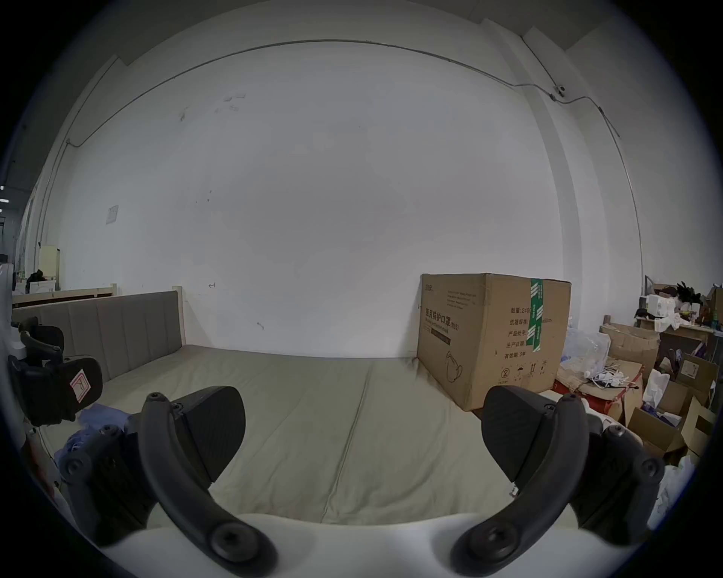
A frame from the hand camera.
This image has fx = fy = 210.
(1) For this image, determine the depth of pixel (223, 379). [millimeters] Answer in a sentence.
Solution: I'd say 744 mm.
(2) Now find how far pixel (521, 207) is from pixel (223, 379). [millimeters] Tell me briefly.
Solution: About 2038 mm apart.
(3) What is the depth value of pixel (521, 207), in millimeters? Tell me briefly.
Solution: 1170 mm.
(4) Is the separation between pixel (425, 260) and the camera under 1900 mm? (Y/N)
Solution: Y.
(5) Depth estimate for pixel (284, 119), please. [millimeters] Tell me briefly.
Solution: 1065 mm.
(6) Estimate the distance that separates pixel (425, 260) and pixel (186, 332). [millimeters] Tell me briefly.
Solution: Best guess: 1591 mm.
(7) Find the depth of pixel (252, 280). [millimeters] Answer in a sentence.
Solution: It's 1116 mm away.
